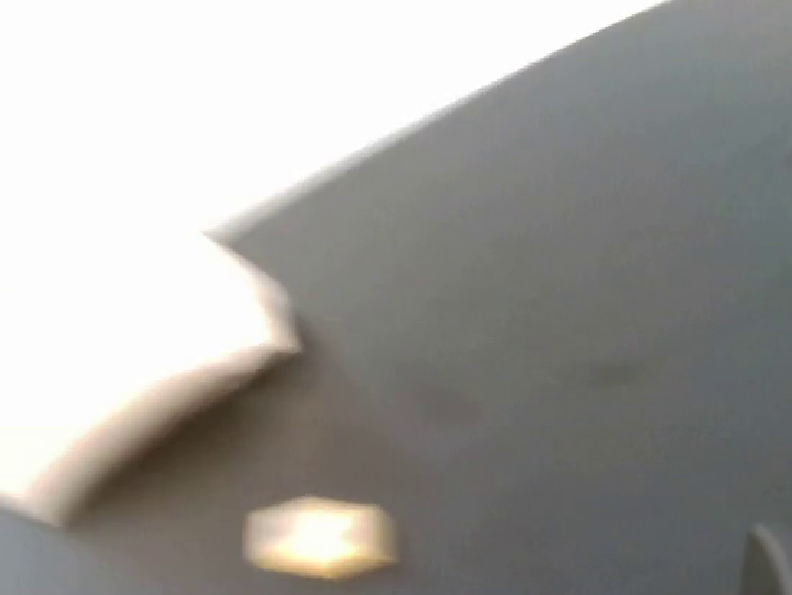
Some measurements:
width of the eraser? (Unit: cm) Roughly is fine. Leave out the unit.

4

